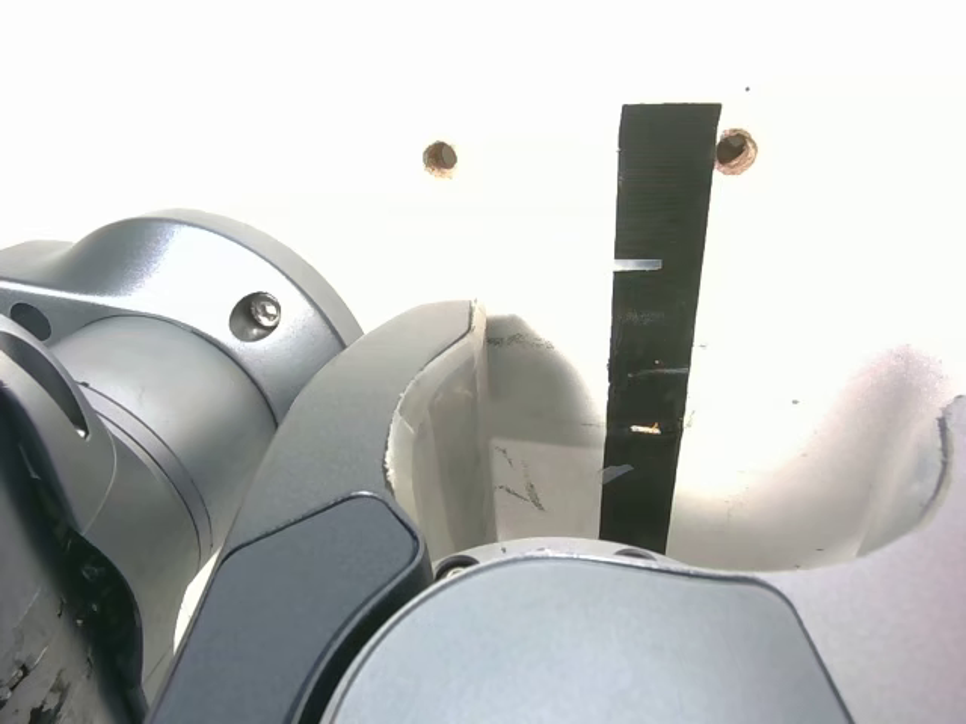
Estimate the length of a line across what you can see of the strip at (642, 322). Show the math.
Actual size ≈ 2.0 cm
Edge pixels: (612, 319), (693, 329)
Size in the image = √((693 - 612)² + (329 - 319)²) = 82 px
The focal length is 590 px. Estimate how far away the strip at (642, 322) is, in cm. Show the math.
Distance = focal length · actual size / size in the image = 590 · 2.0 / 82 = 14.4 cm
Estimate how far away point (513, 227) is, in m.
0.145
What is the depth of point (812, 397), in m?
0.148
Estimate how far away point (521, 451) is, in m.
0.176
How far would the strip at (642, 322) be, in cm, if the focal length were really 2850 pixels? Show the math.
Distance = focal length · actual size / size in the image = 2850 · 2.0 / 82 = 69.5 cm
